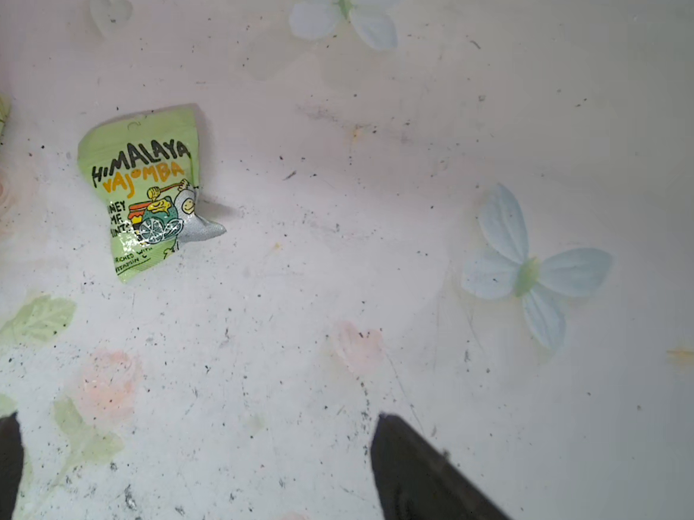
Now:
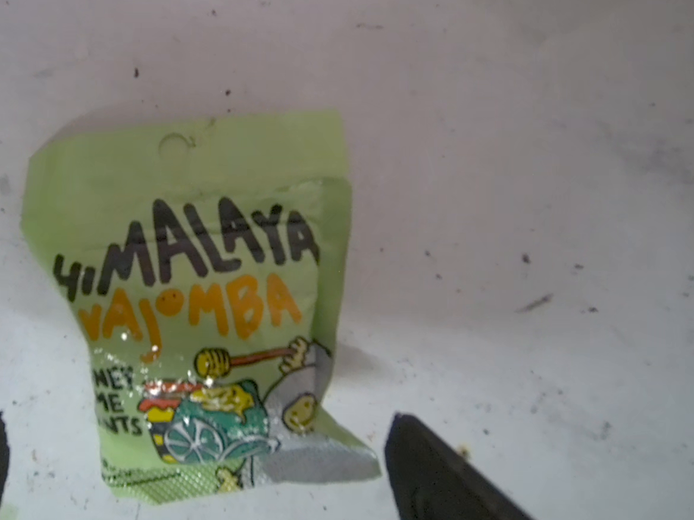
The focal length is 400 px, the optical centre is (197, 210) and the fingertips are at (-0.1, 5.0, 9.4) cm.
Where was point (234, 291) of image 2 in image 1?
[159, 167]
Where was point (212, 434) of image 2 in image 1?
[157, 223]
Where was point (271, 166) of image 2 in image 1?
[168, 128]
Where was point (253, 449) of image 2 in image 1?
[175, 234]
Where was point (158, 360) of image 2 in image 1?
[134, 195]
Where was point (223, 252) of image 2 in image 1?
[154, 156]
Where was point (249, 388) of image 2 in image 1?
[168, 199]
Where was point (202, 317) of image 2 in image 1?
[148, 177]
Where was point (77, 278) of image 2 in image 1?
[101, 172]
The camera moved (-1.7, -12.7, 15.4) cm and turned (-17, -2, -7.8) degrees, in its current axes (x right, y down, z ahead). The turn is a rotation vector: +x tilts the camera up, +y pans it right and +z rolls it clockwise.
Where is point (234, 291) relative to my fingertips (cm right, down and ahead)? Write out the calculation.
Match in image 1: (159, 167)
Lens distortion: small
Corrected for the turn = (159, 167) rotated by (17, 2, 7.8) degrees = (186, 35)
Parallax in y = 35 - 291 = -256 px
Pixels from centre = 35 - 210 = -175 px
Depth = (focal length * move down - pixels from centre * move ahead) / parallax = (400 * (-12.7) - (-175) * 15.4) / (-256) = (-5080 - (-2695)) / (-256) = -2385 / (-256) = 9.3 cm
Right of the camera ~ 0.9 cm
Down from the camera ~ 1.7 cm
Offset = (right, down, depth) - fingertips = (0.9, 1.7, 9.3) - (-0.1, 5.0, 9.4) = (1.0, -3.3, -0.1) cm
Between the fingers? no
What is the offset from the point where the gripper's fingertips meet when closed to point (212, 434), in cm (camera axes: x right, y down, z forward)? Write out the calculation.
Match in image 1: (157, 223)
Lens distortion: small
Corrected for the turn = (157, 223) rotated by (17, 2, 7.8) degrees = (177, 97)
Parallax in y = 97 - 434 = -337 px
Pixels from centre = 97 - 210 = -113 px
Depth = (focal length * move down - pixels from centre * move ahead) / parallax = (400 * (-12.7) - (-113) * 15.4) / (-337) = (-5080 - (-1740.2)) / (-337) = -3339.8 / (-337) = 9.9 cm
Right of the camera ~ 0.4 cm
Down from the camera ~ 5.2 cm
Offset = (right, down, depth) - fingertips = (0.4, 5.2, 9.9) - (-0.1, 5.0, 9.4) = (0.5, 0.2, 0.5) cm
Between the fingers? yes
